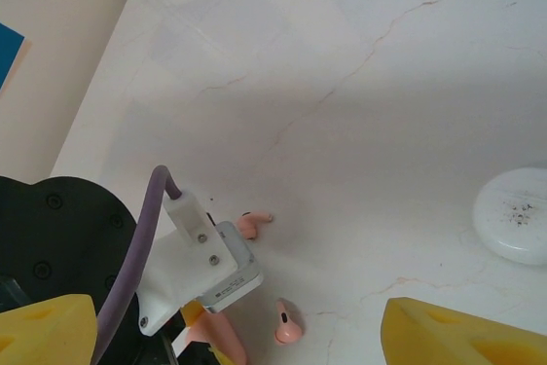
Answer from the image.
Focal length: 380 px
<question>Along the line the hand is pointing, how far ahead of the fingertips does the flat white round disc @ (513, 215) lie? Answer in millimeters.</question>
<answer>approximately 94 mm</answer>
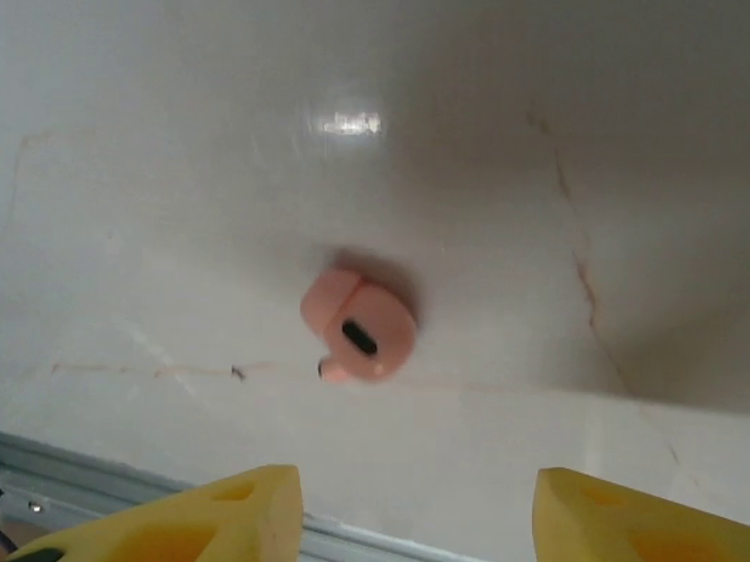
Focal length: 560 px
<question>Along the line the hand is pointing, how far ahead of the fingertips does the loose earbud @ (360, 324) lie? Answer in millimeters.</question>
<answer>approximately 11 mm</answer>
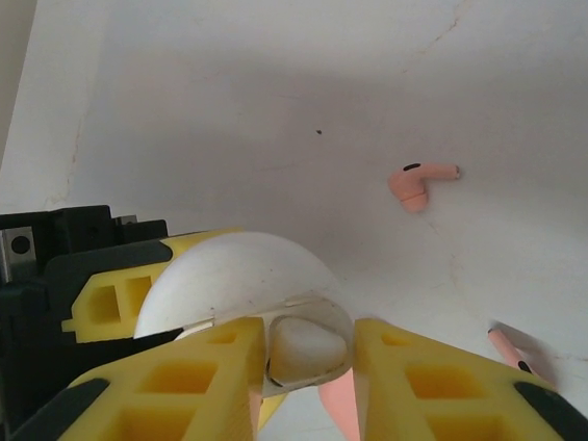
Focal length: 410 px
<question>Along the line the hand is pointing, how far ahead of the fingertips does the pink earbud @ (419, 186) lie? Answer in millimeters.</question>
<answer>approximately 102 mm</answer>
